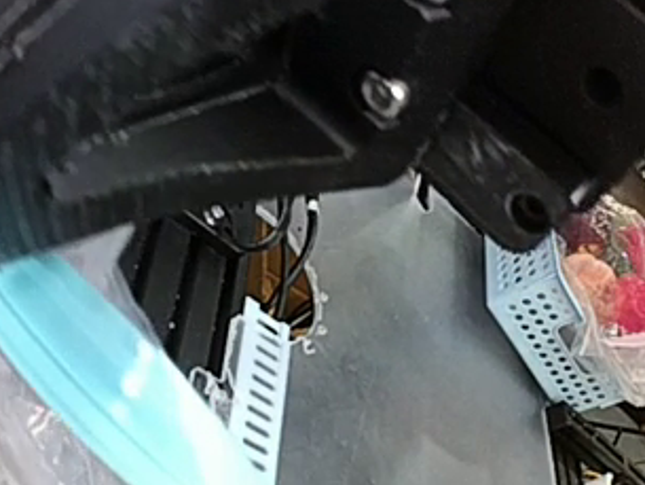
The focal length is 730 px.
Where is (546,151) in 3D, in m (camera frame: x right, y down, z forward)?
(0.033, -0.013, 0.103)

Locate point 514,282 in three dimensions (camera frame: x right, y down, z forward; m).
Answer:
(0.188, 0.039, 0.691)

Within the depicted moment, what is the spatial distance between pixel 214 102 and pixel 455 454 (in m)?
0.511

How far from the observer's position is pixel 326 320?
19.92 inches

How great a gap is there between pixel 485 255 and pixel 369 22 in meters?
0.756

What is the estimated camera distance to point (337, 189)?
10.6 centimetres

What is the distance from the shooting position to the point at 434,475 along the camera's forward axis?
0.516 meters

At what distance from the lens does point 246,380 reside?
0.413m

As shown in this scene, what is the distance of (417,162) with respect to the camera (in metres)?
0.111

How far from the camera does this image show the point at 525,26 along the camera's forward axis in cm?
9.6

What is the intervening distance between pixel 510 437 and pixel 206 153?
62.0 cm

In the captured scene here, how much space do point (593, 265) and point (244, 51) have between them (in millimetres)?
675

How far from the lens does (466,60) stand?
0.301ft

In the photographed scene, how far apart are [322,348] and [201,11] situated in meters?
0.435

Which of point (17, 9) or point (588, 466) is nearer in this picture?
point (17, 9)

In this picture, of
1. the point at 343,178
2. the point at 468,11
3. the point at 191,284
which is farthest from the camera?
the point at 191,284

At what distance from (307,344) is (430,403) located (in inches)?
5.58

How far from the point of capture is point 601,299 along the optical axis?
0.674m

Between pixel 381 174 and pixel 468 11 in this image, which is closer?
pixel 468 11

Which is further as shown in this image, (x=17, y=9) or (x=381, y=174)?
(x=381, y=174)

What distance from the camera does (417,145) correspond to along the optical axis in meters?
0.106

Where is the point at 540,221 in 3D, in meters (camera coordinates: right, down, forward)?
(0.034, -0.003, 0.109)

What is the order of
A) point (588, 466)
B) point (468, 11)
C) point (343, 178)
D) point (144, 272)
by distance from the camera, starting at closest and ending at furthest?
1. point (468, 11)
2. point (343, 178)
3. point (144, 272)
4. point (588, 466)
